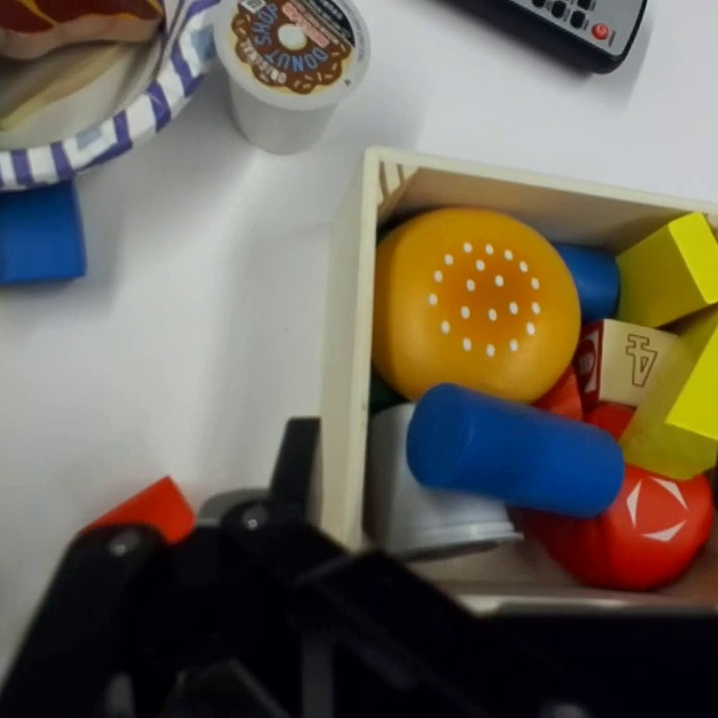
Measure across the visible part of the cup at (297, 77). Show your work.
Real span ≈ 4.3 cm
Endpoints: (228, 77), (362, 77)
Span in pixels = 362 − 228 = 134 px
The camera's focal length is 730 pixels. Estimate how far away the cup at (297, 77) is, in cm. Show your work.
Depth = focal length × real span / span in pixels = 730 × 4.3 / 134 = 23.4 cm
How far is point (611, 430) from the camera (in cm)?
24.5
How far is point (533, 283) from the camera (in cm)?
22.8
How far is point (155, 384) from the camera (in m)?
0.25
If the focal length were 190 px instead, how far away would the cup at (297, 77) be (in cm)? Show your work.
Depth = focal length × real span / span in pixels = 190 × 4.3 / 134 = 6.1 cm
